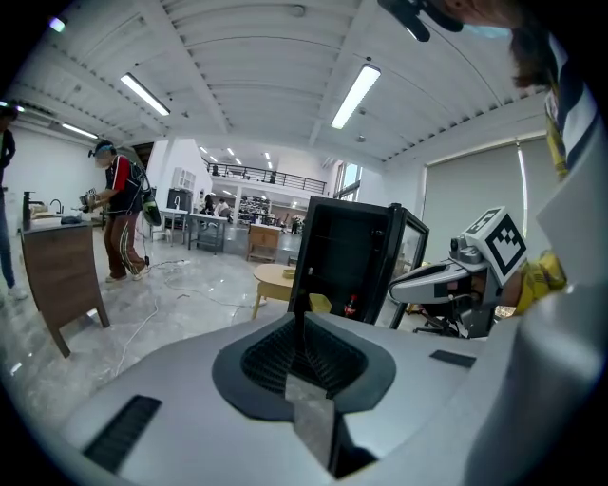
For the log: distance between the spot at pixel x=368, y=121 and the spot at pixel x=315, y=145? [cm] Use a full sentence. distance from the spot at pixel x=368, y=121 to the spot at pixel x=315, y=145 is roughly 121.2 centimeters
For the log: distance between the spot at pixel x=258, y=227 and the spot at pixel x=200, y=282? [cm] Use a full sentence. distance from the spot at pixel x=258, y=227 to the spot at pixel x=200, y=282 is roughly 145.1 centimeters
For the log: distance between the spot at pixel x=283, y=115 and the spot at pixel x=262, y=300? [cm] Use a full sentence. distance from the spot at pixel x=283, y=115 to the spot at pixel x=262, y=300 is roughly 298.6 centimeters
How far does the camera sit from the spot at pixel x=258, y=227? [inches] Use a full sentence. The range from the camera to the spot at pixel x=258, y=227 is 105.1 inches.
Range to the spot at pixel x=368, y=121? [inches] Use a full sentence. The spot at pixel x=368, y=121 lies at roughly 72.0 inches from the camera.
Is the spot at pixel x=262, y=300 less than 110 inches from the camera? Yes.
